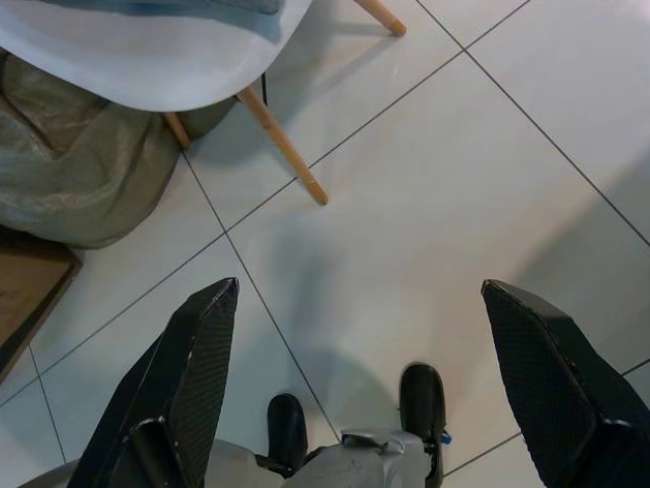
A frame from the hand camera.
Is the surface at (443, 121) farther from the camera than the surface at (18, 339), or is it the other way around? the surface at (18, 339)
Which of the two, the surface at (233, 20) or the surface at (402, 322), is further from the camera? the surface at (402, 322)
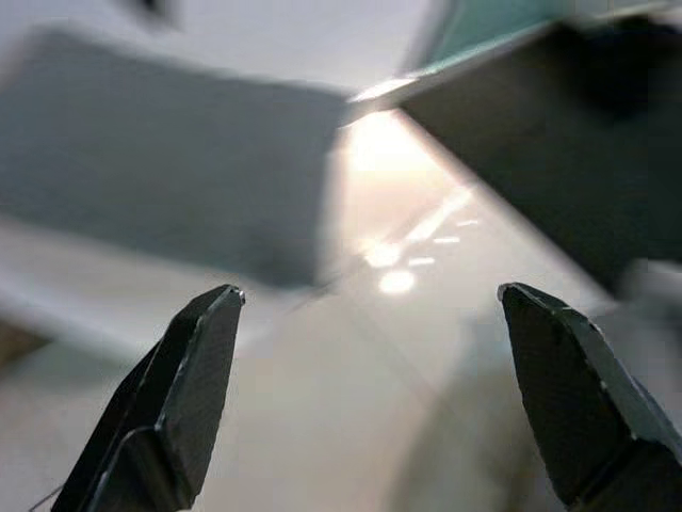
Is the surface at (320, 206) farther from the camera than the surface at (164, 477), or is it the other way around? the surface at (320, 206)
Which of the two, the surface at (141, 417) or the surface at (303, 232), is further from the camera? the surface at (303, 232)
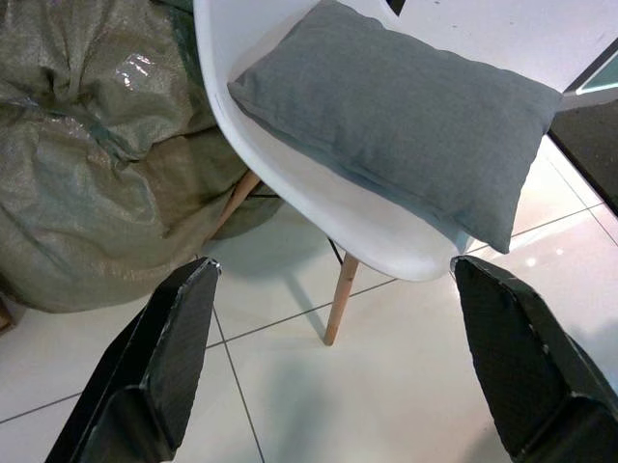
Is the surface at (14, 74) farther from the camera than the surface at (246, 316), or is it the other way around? the surface at (246, 316)
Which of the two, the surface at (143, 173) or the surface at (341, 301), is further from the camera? the surface at (341, 301)
